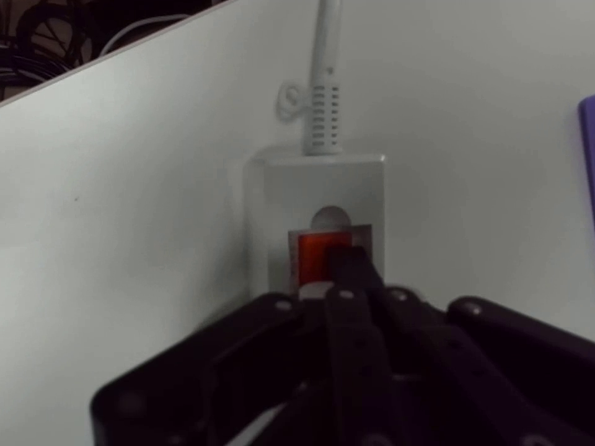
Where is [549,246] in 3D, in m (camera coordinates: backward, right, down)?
(-0.252, 0.133, 0.013)

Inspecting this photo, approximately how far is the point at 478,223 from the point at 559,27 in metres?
0.10

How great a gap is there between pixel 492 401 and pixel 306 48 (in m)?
0.16

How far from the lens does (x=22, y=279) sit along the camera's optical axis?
0.575 feet

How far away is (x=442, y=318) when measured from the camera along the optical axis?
125 mm

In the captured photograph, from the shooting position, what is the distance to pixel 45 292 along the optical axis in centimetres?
17.8

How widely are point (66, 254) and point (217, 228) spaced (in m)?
0.06

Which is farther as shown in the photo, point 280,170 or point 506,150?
point 506,150

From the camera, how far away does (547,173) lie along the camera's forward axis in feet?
0.80

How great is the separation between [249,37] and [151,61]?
0.04 metres

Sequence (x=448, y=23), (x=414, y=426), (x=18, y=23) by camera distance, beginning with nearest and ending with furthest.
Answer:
(x=414, y=426) → (x=448, y=23) → (x=18, y=23)

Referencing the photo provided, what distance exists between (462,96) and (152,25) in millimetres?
772

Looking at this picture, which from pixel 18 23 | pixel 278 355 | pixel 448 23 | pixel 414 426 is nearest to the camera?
pixel 414 426

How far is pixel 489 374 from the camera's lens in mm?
92

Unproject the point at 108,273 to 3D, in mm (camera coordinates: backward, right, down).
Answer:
(-185, -79, 21)

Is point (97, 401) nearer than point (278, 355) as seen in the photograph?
Yes

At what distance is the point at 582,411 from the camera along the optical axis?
10.4 cm

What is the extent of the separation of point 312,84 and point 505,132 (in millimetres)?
104

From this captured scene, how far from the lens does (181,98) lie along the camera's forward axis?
185 mm

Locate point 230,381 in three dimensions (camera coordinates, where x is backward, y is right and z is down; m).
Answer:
(-0.099, -0.015, 0.035)

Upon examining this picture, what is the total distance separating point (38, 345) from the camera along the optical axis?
180mm

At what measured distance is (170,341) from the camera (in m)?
0.20

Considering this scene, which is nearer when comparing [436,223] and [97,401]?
[97,401]
